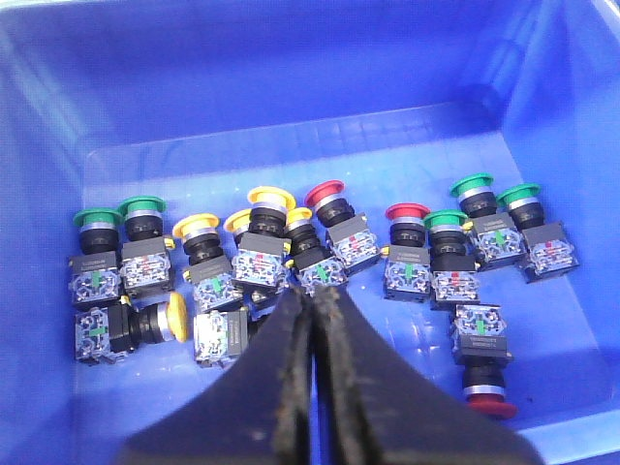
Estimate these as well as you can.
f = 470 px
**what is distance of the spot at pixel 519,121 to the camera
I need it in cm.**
43.6 centimetres

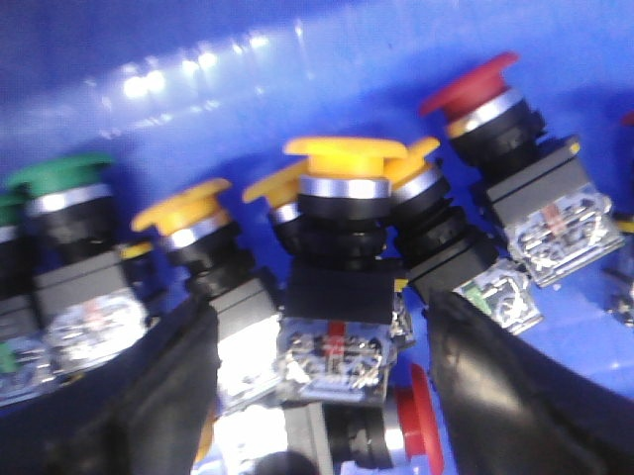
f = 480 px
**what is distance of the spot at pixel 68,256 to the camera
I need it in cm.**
18.1 centimetres

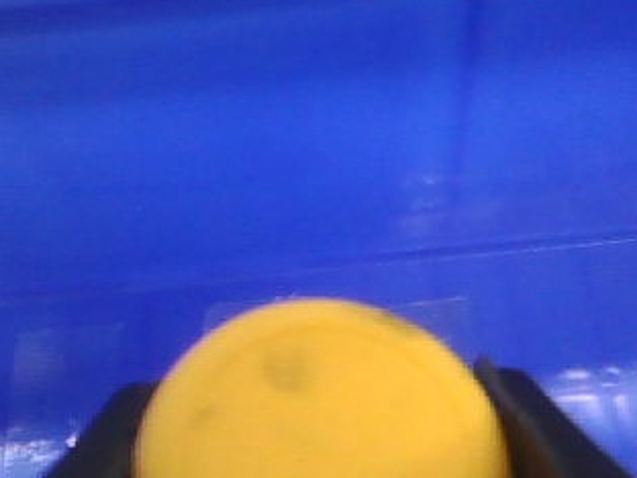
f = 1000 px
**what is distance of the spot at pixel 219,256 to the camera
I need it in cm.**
29.3 centimetres

